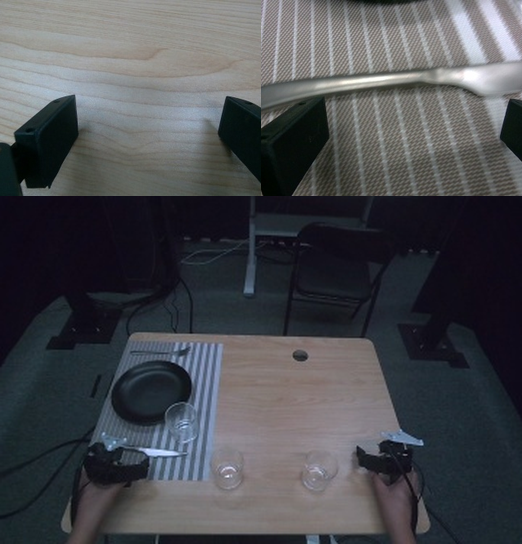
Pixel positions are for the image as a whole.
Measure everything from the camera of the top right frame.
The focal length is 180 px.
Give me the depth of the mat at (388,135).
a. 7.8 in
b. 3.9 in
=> b.
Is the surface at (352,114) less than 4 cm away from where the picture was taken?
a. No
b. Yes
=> a.
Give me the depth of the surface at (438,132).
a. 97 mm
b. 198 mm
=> a.
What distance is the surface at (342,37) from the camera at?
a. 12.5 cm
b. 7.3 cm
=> a.
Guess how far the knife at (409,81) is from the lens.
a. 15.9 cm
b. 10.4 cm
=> b.
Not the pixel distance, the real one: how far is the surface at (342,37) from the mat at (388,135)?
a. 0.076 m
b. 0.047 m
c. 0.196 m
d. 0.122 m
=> a.
